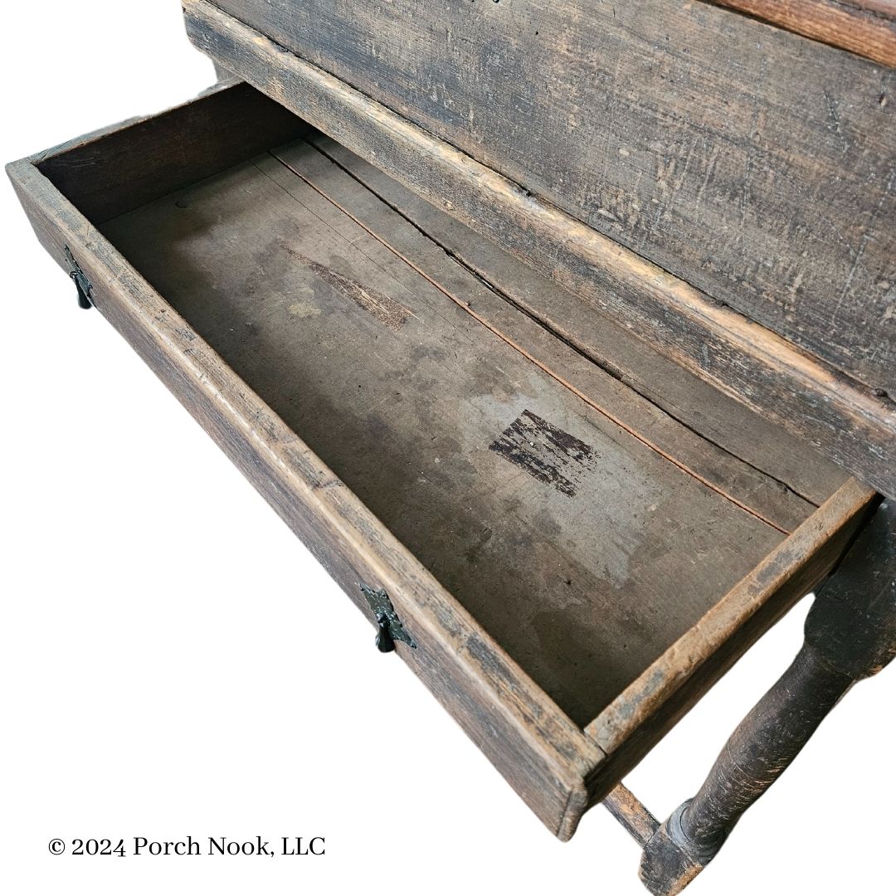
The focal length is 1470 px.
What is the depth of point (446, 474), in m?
1.292
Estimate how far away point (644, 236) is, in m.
1.160
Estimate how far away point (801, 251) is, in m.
1.067
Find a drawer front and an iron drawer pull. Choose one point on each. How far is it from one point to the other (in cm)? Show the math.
Drawer front: at (331, 525), depth ≈ 115.8 cm
Iron drawer pull: at (387, 620), depth ≈ 116.7 cm
Offset across the image ≈ 8.8 cm
Depth offset = 116.7 − 115.8 = 0.9 cm
Straight-line distance = √(offset across the image² + depth offset²) = √(8.8² + 0.9²) = 8.8 cm
